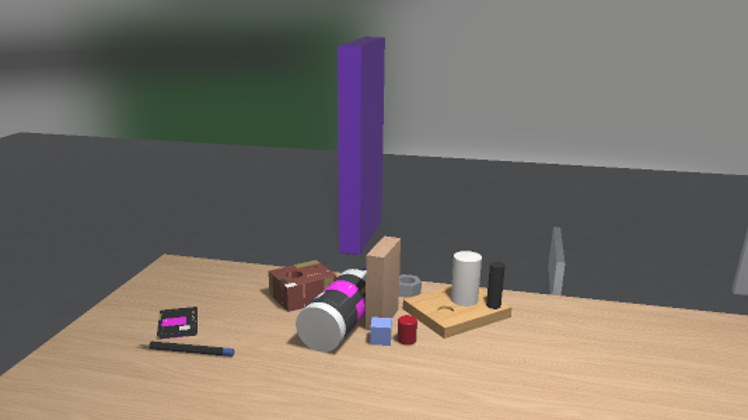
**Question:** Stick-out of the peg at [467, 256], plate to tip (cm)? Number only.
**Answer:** 7

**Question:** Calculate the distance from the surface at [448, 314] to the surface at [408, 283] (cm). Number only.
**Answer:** 13

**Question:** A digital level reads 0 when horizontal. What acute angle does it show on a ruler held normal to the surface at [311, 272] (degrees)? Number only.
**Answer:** 90

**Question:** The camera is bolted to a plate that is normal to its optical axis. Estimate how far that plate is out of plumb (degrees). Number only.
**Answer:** 19

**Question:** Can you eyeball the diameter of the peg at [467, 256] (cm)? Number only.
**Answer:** 4

